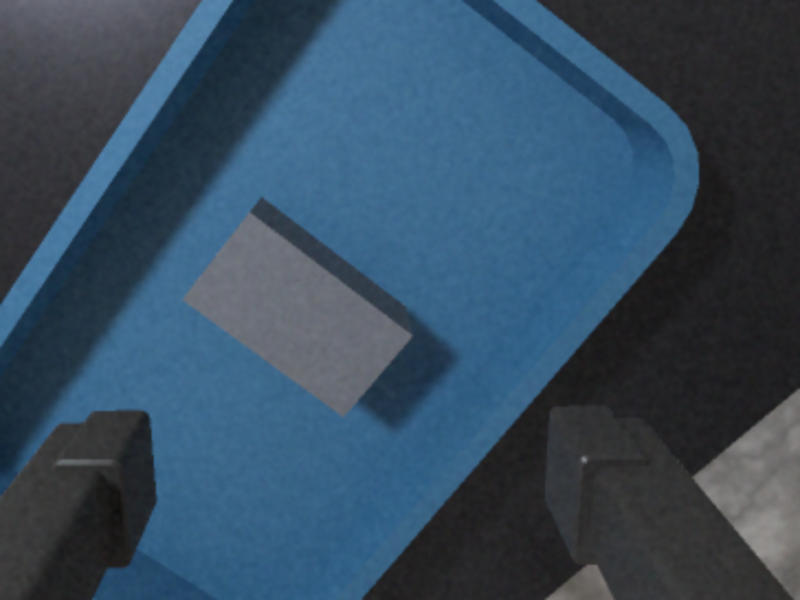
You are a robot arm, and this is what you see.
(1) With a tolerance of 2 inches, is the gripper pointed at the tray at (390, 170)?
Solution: Yep.
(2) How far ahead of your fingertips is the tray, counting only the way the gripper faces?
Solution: 5.9 inches.
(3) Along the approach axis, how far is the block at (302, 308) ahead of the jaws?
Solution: 4.6 inches.
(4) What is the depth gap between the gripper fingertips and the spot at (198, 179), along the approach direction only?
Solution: 5.9 inches.
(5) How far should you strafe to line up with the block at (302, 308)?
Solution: 0.6 inches to the left.
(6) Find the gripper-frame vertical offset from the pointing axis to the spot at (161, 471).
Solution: 3.8 inches down.
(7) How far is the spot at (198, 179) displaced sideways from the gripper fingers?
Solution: 2.2 inches to the left.
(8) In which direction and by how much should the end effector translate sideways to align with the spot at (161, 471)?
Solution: 2.9 inches to the left.
